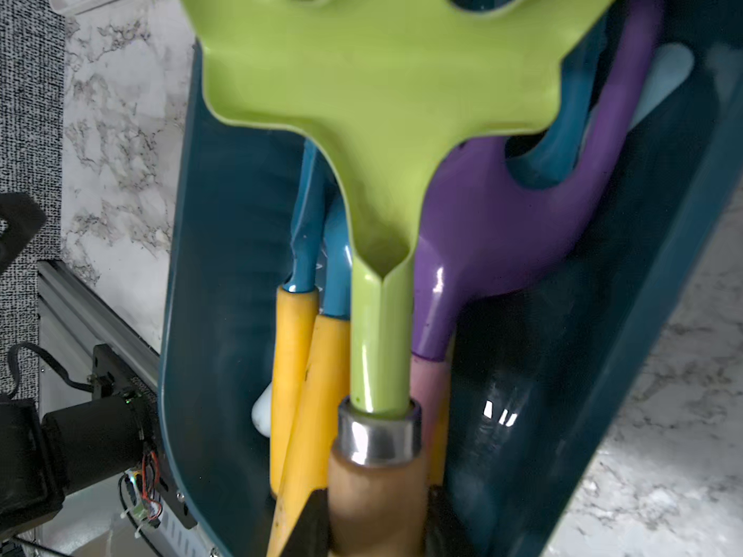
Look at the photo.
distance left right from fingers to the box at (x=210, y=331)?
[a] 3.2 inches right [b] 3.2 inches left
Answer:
[b]
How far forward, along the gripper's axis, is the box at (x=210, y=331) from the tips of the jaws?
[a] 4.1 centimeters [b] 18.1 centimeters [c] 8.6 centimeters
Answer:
[c]
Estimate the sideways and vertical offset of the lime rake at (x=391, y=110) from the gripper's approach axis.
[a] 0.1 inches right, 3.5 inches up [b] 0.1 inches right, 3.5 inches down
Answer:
[a]
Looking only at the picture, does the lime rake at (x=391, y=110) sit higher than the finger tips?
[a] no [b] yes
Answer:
[b]
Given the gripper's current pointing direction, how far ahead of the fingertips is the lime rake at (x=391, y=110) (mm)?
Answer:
14 millimeters
